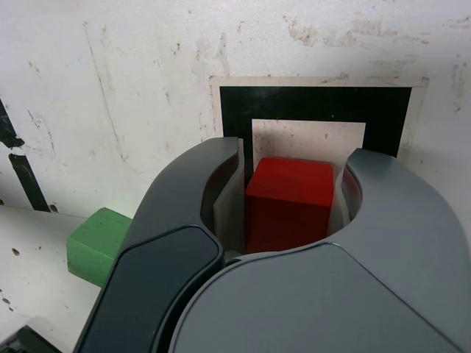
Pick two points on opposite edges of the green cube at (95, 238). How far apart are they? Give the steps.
Physical span ≈ 5.5 cm
Opposite edges: (79, 277), (108, 209)
Span in pixels = √((108 - 79)² + (277 - 209)²) = 74 px
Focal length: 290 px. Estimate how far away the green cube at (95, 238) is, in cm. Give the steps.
Distance from the camera = focal length · physical span / span in pixels = 290 · 5.5 / 74 = 21.6 cm
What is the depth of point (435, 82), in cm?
13.1
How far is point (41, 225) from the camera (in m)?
0.271
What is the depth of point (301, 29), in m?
0.136
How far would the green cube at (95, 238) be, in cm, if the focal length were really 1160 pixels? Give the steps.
Distance from the camera = focal length · physical span / span in pixels = 1160 · 5.5 / 74 = 86.2 cm
